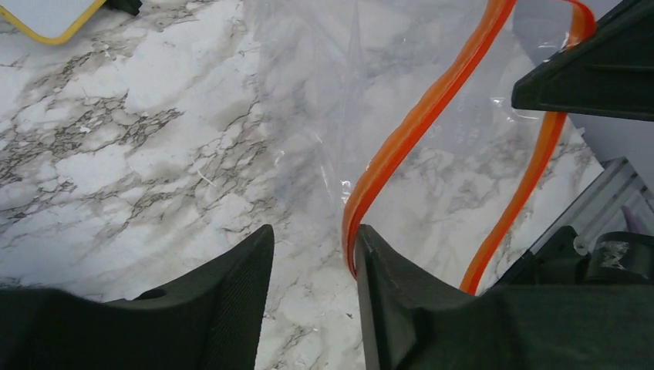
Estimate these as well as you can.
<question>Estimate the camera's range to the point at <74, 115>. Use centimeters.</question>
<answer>Around 32.3 centimeters.</answer>
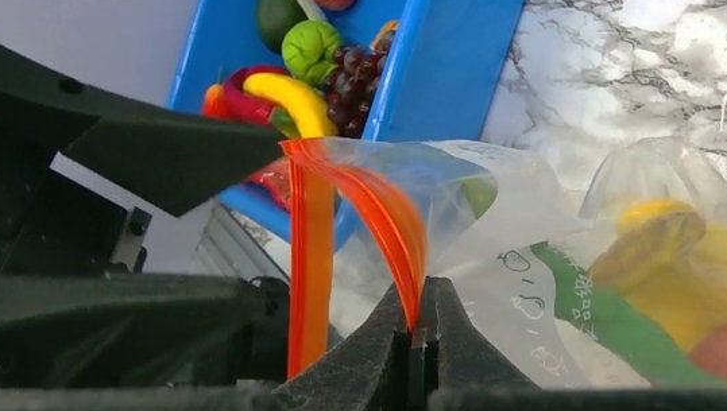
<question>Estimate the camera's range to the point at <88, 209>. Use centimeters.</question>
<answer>Around 25.0 centimeters.</answer>
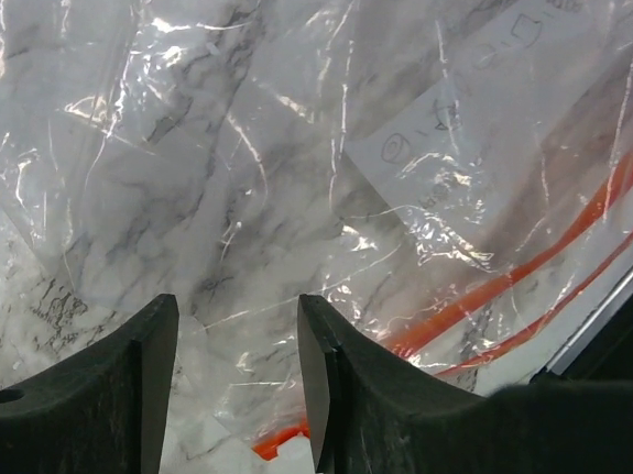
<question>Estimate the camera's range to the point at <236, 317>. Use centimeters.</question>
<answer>Around 19.1 centimeters.</answer>
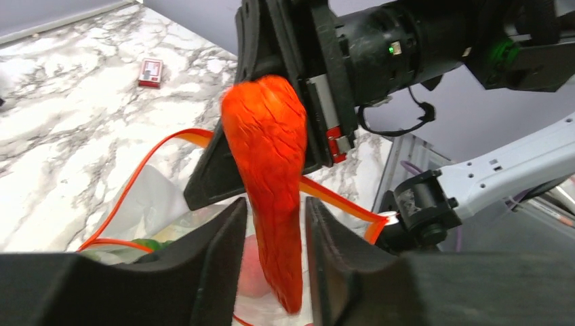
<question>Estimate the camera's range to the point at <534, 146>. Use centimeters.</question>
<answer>Around 34.6 centimeters.</answer>
